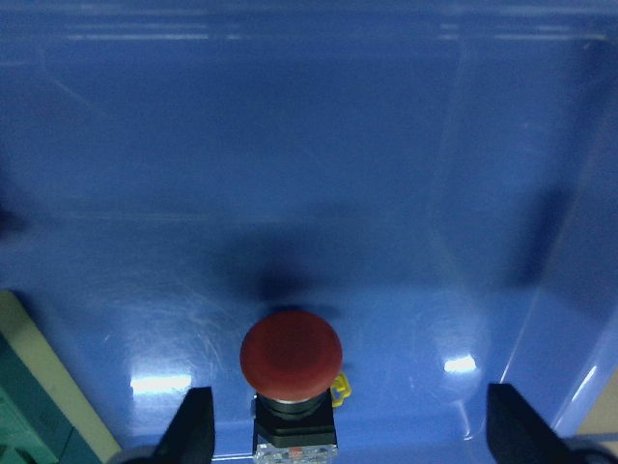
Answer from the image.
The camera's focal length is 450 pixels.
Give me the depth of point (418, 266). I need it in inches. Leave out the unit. 7.1
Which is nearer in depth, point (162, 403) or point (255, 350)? point (255, 350)
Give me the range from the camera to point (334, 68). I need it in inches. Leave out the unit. 5.2
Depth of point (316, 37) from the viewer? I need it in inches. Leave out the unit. 5.0
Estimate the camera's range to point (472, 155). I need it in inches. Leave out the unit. 6.0
